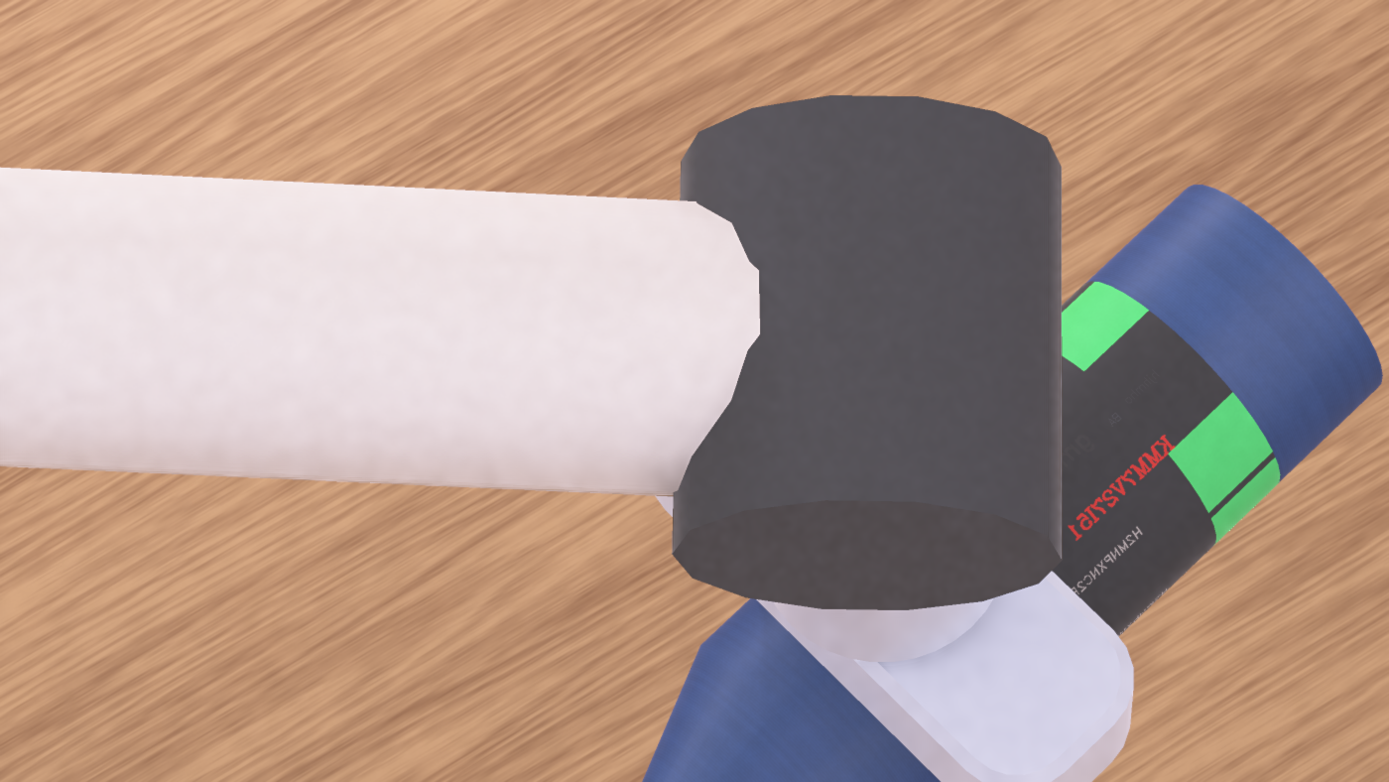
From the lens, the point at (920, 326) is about 1.16 meters away.
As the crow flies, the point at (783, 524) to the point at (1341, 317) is 0.31 meters.
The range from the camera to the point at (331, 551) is 1.80 meters.
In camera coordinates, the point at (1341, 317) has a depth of 1.44 meters.
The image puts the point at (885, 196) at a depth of 1.17 meters.
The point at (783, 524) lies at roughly 1.17 meters from the camera.
